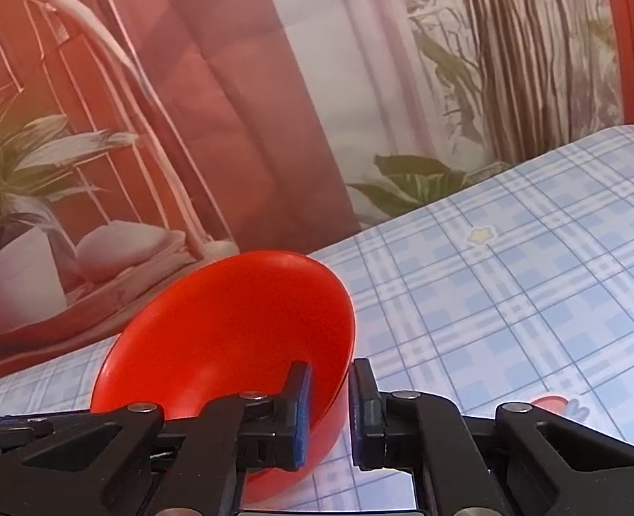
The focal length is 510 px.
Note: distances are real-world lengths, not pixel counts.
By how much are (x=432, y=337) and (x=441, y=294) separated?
30 millimetres

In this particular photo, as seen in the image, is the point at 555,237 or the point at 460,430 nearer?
the point at 460,430

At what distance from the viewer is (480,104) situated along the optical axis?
1.362 ft

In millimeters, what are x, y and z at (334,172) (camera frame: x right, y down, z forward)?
(15, -74, 436)

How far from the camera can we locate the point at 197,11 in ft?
1.119

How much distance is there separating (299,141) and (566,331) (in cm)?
27.8

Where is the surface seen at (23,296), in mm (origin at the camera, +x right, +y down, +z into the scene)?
(-283, 38, 431)

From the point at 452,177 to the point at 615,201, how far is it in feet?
0.662

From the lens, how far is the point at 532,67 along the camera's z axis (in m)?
0.398

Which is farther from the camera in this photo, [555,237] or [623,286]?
[555,237]

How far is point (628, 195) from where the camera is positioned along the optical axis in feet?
0.838

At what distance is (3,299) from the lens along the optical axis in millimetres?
429

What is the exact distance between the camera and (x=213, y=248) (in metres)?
0.459

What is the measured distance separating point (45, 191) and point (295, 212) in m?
0.223

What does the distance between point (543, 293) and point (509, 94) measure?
25.3 centimetres

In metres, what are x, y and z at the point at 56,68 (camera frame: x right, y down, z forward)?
(-0.204, -0.146, 0.338)

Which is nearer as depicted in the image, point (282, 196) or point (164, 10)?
point (164, 10)

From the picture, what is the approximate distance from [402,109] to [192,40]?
0.594ft

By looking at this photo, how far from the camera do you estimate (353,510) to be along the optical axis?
0.178 metres

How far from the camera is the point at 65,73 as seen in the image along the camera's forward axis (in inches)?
13.49

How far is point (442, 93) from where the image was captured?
40.6cm

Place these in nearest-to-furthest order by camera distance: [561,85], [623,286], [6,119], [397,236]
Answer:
1. [623,286]
2. [397,236]
3. [6,119]
4. [561,85]

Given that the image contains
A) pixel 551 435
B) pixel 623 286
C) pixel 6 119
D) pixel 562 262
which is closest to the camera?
pixel 551 435
